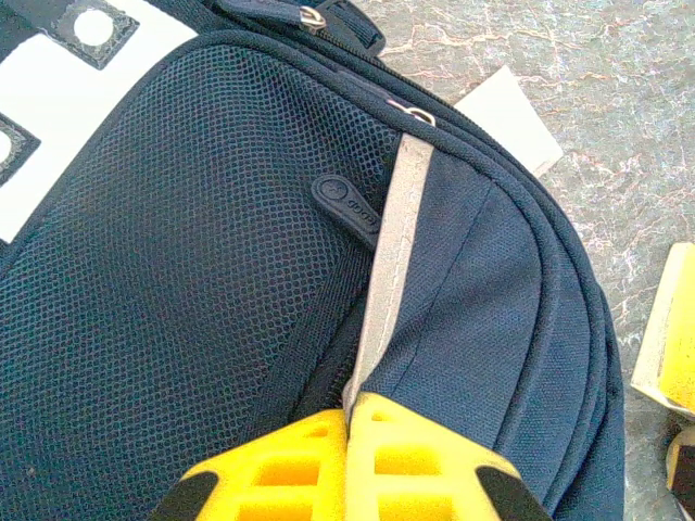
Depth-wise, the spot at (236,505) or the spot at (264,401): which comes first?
the spot at (236,505)

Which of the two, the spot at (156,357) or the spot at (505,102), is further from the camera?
the spot at (505,102)

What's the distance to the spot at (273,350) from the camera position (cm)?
9.9cm

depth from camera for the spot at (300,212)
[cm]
10.6cm

